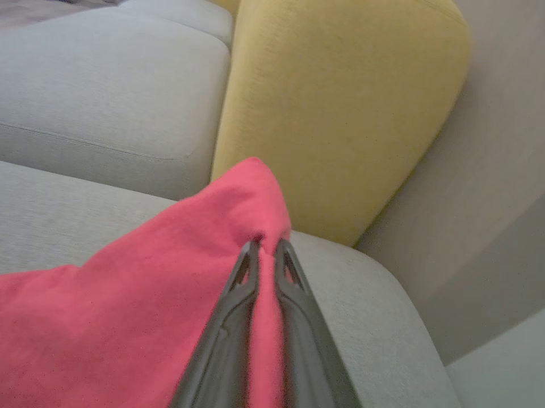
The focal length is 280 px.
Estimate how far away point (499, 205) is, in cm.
33.2
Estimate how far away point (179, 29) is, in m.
1.08
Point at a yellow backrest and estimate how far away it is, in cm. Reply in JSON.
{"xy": [350, 66], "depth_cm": 33.2}
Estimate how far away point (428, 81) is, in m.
0.35
